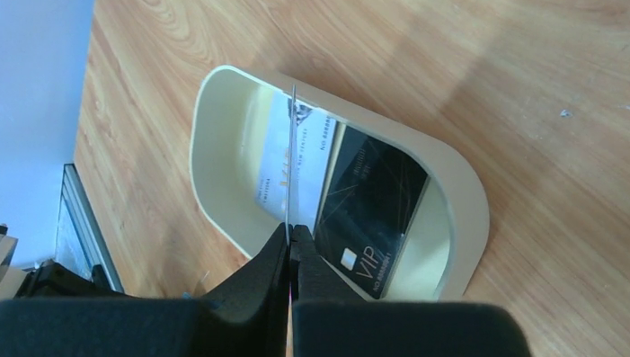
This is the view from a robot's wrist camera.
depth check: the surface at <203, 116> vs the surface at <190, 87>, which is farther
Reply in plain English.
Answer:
The farther one is the surface at <190, 87>.
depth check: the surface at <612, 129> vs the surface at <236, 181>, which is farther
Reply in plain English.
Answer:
The farther one is the surface at <236, 181>.
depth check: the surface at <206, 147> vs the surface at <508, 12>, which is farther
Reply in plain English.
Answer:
The farther one is the surface at <206, 147>.
